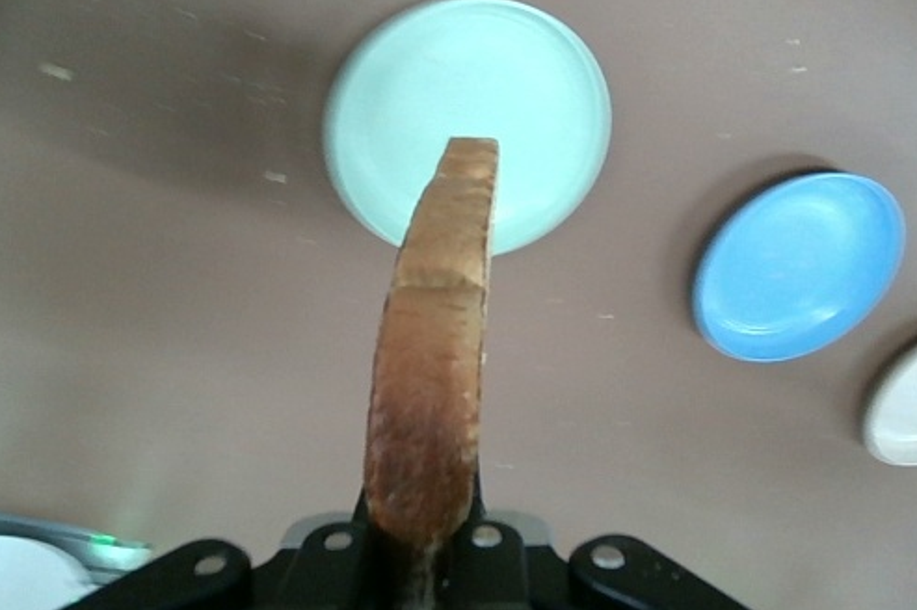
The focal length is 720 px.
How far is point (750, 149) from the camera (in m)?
0.59
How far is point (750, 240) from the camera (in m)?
0.62
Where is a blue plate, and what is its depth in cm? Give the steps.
Location: (802, 265)
Endpoints: (717, 346), (879, 185)
Size in pixels = √((879 - 717)² + (346 - 185)²) = 228 px
True size ≈ 19.6 cm
Depth = focal length × true size / size in pixels = 720 × 19.6 / 228 = 61.9 cm
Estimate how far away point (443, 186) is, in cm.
17.2
